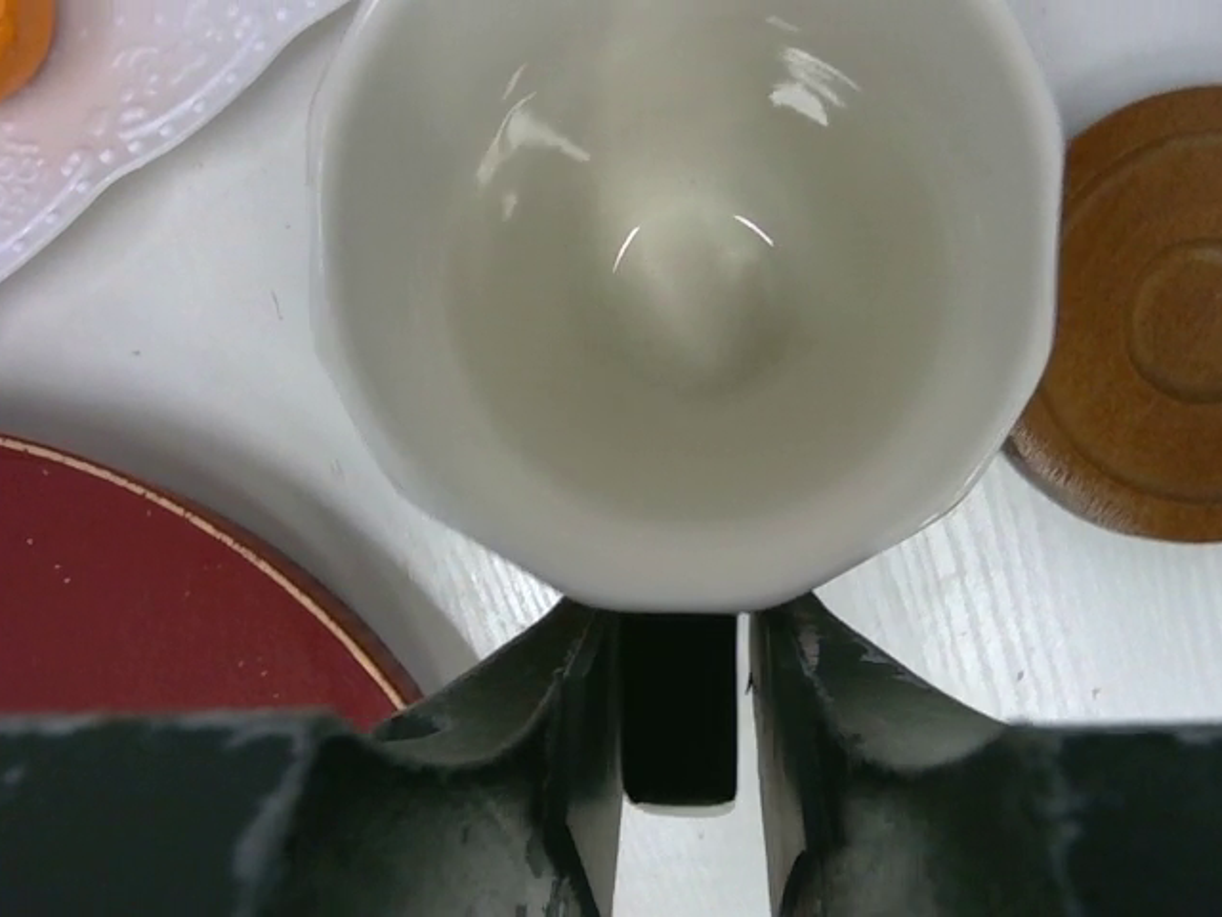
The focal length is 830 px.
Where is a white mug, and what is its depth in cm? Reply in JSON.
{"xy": [550, 247], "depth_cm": 11.2}
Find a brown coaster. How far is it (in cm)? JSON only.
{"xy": [1221, 405], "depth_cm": 20.0}
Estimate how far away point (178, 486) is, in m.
0.212
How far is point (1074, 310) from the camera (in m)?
0.198
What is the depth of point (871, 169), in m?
0.103
